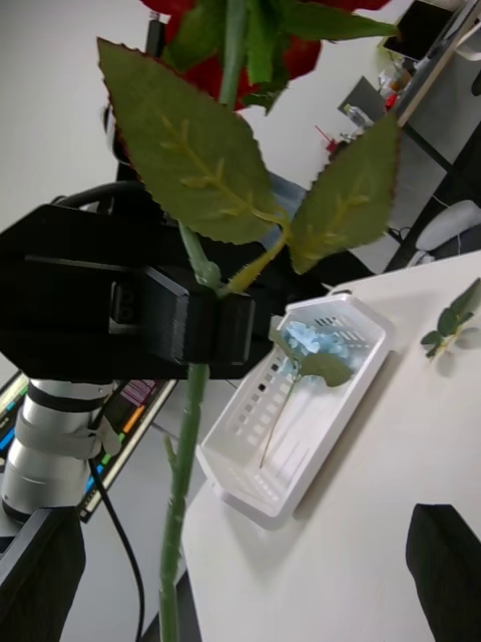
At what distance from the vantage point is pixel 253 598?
0.55m

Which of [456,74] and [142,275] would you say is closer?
[142,275]

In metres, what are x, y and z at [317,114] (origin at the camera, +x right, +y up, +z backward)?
(0.497, 1.263, -2.382)

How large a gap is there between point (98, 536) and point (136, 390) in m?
0.96

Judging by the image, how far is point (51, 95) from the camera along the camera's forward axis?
1946mm

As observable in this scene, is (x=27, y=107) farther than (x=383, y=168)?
Yes

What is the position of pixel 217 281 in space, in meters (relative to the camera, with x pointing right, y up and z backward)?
(-0.005, 0.011, -0.109)

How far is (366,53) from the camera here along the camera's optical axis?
2.42 metres

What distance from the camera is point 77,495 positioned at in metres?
0.35

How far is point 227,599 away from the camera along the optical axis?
1.960ft

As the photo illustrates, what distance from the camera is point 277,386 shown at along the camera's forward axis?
0.83m

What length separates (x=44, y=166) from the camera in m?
1.95

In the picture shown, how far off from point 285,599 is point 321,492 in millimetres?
143

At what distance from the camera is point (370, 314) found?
1.995ft

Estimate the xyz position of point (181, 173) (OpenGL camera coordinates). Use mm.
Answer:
(-14, 39, -103)

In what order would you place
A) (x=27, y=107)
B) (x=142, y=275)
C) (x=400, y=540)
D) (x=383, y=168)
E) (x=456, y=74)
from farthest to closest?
(x=456, y=74) → (x=27, y=107) → (x=400, y=540) → (x=142, y=275) → (x=383, y=168)

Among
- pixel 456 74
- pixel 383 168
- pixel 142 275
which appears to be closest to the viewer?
pixel 383 168

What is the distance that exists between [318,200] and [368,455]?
19.57 inches

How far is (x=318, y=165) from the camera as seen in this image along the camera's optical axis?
95.28 inches

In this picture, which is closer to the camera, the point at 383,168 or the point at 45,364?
the point at 383,168

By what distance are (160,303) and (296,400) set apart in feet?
2.33

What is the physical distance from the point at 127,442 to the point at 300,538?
1495 millimetres

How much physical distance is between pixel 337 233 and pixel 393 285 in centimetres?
72.2
